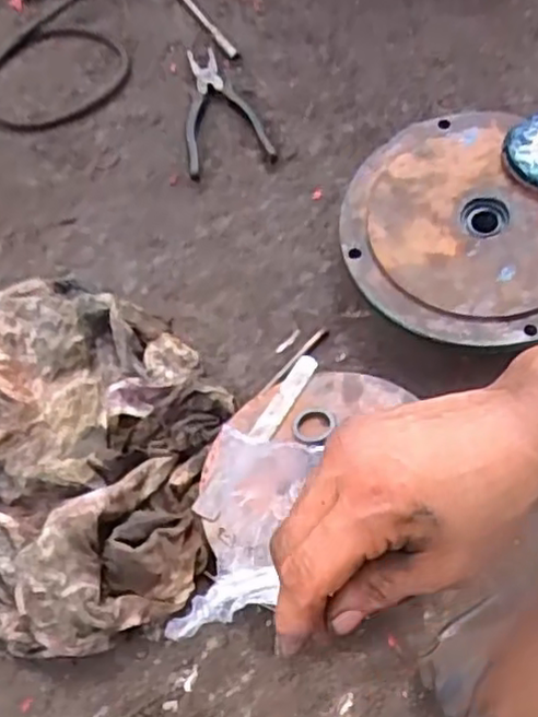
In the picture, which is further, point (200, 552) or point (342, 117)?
point (342, 117)

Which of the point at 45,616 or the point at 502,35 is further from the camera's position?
the point at 502,35

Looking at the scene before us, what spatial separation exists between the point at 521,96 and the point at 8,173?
62.2 centimetres

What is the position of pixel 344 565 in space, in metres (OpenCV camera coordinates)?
(0.029, 0.081, 0.274)

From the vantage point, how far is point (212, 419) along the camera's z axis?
2.445ft

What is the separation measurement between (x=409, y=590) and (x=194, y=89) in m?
0.838

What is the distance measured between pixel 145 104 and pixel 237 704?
2.394ft

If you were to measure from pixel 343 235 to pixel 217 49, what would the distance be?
1.183 feet

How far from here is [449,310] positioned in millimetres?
727

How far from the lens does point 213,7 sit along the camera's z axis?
43.85 inches

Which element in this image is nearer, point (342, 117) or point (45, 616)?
point (45, 616)

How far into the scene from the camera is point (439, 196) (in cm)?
79.7

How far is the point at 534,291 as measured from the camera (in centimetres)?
71.5

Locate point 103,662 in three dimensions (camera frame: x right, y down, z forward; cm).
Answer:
(-15.0, 28.0, 66.3)

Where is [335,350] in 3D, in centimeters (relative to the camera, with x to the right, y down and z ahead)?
(7.6, -0.3, 80.0)

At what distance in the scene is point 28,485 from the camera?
0.744 metres

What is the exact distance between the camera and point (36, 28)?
3.794 feet

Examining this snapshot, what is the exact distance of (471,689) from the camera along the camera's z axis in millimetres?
507

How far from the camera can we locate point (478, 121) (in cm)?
82.7

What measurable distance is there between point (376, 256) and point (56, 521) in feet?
1.300

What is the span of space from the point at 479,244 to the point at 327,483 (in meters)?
0.528
